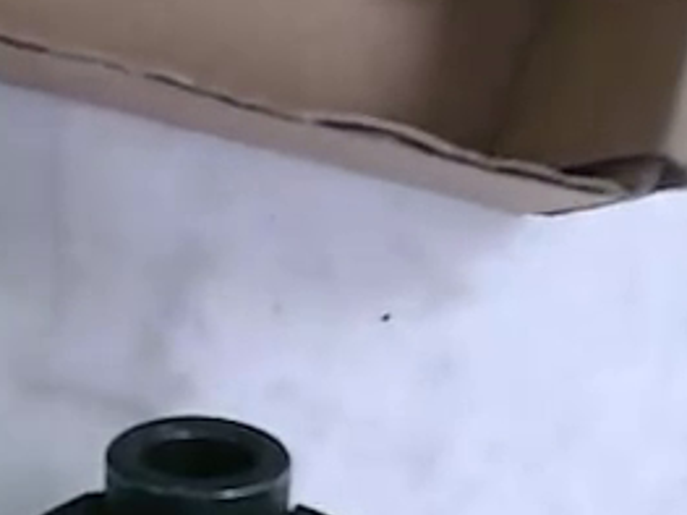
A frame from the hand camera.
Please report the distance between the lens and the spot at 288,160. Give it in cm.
I'd say 15.5 centimeters.
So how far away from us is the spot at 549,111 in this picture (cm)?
Its depth is about 14.7 centimeters.
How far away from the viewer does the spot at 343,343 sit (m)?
The spot at 343,343 sits about 0.153 meters away.
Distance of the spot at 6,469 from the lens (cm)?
Estimated at 14.6 centimeters.
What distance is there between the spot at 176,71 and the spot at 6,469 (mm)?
roughly 55 millimeters
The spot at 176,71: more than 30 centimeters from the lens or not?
nope
